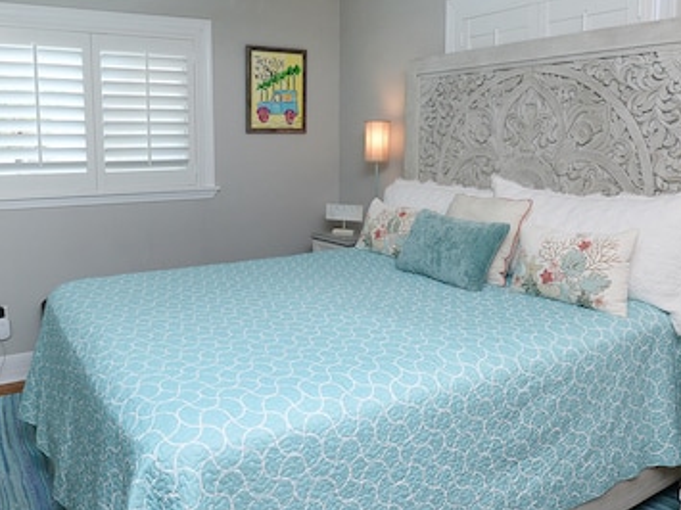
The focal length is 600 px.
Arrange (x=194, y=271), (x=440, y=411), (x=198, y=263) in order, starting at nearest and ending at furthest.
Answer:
(x=440, y=411), (x=194, y=271), (x=198, y=263)

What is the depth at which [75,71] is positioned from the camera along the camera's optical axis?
343 cm

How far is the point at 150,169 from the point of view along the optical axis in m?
3.81

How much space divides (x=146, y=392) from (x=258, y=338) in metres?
0.49

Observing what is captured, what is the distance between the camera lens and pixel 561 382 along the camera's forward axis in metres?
2.00

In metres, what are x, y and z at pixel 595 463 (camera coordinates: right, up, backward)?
(0.85, -0.69, -2.17)

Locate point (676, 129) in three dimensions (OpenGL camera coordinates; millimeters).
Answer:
(1379, 529, -2592)

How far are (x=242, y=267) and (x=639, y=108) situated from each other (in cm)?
195

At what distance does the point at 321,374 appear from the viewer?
173cm

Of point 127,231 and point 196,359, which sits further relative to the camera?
point 127,231

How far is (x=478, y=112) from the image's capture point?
11.0 feet

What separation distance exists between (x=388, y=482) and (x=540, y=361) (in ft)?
2.11

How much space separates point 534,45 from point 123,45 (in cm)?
238

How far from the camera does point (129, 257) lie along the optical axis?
3.83 meters

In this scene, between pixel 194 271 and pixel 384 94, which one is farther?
pixel 384 94

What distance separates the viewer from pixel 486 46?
132 inches

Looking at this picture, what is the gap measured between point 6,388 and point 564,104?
3416 mm

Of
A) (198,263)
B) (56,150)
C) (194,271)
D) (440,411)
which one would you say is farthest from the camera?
(198,263)

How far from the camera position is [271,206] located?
4368mm

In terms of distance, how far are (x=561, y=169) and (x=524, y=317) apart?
3.49 feet

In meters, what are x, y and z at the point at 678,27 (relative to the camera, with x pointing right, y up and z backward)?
(1.36, 0.93, -2.51)

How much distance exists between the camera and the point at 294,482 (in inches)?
58.4
